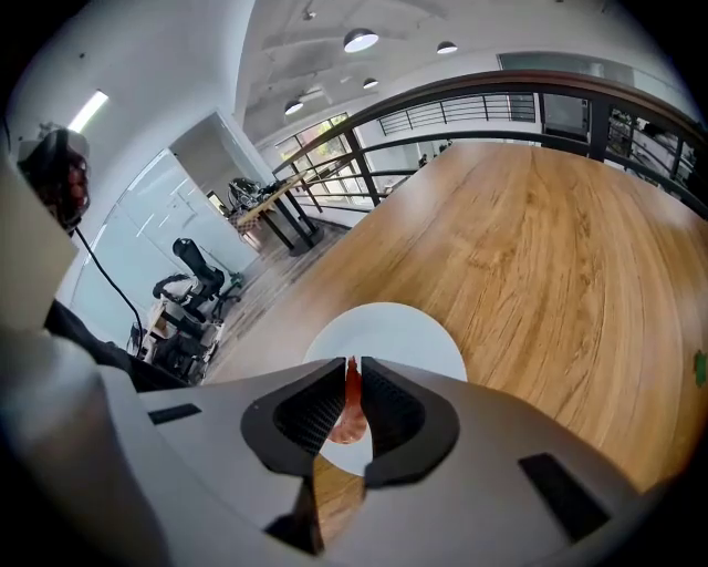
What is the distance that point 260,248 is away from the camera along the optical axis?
2.697 m

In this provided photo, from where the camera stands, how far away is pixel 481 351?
0.121 m

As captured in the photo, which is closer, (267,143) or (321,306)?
(321,306)

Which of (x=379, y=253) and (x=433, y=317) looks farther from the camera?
(x=379, y=253)

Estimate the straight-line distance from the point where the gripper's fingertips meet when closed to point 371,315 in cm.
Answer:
7.4

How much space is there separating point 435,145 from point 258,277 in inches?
285.62

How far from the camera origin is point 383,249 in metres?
0.253

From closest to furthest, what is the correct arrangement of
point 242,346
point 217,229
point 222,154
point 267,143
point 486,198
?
point 486,198 → point 242,346 → point 217,229 → point 222,154 → point 267,143

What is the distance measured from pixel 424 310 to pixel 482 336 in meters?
0.063

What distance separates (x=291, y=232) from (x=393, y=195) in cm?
246.7

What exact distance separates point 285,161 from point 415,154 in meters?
5.815

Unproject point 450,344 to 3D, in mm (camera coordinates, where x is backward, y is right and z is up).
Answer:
(-124, 82, -55)

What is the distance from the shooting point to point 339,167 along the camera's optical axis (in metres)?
4.856

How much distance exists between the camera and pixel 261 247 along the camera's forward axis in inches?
105.94

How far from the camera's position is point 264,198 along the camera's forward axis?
4.617ft

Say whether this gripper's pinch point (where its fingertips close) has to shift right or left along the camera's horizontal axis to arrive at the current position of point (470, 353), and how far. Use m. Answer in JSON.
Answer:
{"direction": "right", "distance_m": 0.112}

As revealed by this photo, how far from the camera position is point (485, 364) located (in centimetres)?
11.3

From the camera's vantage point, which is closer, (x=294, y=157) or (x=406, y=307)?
(x=406, y=307)

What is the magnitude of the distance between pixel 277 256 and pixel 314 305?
2.212m

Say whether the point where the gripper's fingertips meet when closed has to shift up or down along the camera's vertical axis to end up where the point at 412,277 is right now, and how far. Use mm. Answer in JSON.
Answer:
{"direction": "up", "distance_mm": 55}

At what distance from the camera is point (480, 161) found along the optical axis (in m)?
0.292

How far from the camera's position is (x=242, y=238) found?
227.1cm

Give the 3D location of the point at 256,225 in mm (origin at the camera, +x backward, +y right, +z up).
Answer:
(-3443, -2250, 1246)

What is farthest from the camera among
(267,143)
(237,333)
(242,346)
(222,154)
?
(267,143)

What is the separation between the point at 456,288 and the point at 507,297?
0.181 ft

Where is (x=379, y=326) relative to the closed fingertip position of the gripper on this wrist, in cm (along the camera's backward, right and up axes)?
(-6.3, 3.4, 0.4)

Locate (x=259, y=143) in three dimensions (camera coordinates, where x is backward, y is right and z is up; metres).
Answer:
(-3.275, -2.440, 3.521)
